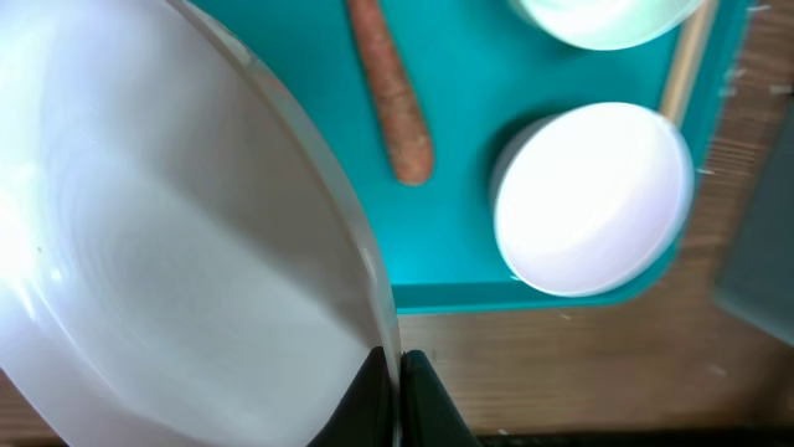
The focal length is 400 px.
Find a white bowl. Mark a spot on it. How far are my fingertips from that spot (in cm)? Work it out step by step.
Where the fingertips would meet: pixel (394, 367), depth ≈ 9.5 cm
White bowl: pixel (593, 178), depth ≈ 27.7 cm
Ahead = object depth - fingertip depth = 27.7 - 9.5 = 18.2 cm
Right of the fingertips ≈ 13.6 cm
Down from the fingertips ≈ -6.6 cm
Total distance = √(ahead² + right² + down²) = √(18.2² + 13.6² + (-6.6)²) = 23.7 cm
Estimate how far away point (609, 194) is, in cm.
27.9
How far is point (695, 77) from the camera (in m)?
0.262
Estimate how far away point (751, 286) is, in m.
0.302
